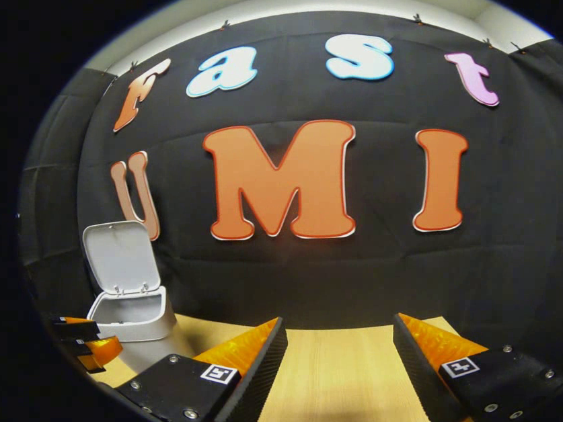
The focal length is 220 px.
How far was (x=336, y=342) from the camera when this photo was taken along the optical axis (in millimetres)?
565

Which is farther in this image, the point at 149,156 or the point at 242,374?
the point at 149,156

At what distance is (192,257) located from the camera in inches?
25.04

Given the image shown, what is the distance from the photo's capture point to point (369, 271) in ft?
1.781

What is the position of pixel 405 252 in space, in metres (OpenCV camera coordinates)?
(0.334, 0.127, 0.516)

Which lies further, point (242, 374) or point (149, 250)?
point (149, 250)

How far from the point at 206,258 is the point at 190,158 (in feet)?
1.075

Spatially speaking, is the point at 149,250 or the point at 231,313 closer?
the point at 149,250

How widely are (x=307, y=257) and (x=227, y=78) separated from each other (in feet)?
2.008

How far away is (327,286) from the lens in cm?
57.1

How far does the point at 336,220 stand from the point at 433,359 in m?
0.480

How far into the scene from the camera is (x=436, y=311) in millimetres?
528

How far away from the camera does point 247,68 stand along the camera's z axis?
494 millimetres

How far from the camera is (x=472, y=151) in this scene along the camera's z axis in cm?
42.9

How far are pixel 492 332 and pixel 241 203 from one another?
3.799 feet

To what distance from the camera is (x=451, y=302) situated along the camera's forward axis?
51.3cm

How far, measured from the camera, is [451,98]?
0.410m

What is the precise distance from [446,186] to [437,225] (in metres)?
0.127

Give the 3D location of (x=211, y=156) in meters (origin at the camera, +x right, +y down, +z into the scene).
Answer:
(-0.195, -0.167, 0.561)

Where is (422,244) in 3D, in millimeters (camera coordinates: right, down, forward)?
(382, 101, 503)

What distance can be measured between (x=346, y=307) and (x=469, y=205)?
50.9cm
